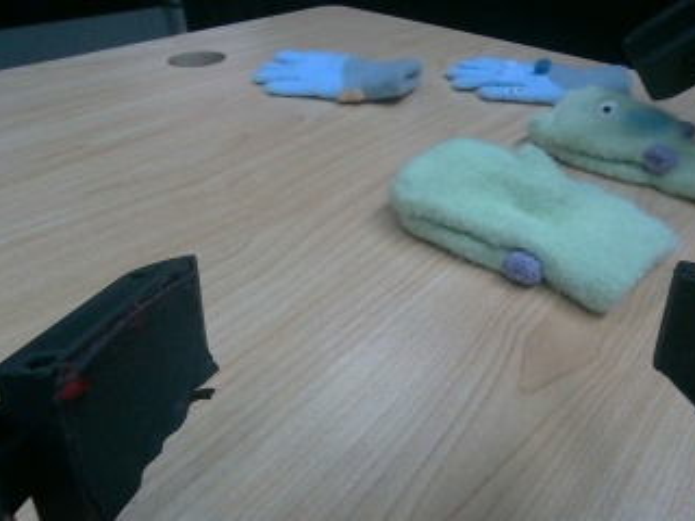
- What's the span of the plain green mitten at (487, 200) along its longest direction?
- 10.7 centimeters
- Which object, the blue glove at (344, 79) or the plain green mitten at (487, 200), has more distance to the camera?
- The blue glove
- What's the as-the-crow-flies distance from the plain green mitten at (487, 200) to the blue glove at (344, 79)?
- 19.9 centimeters
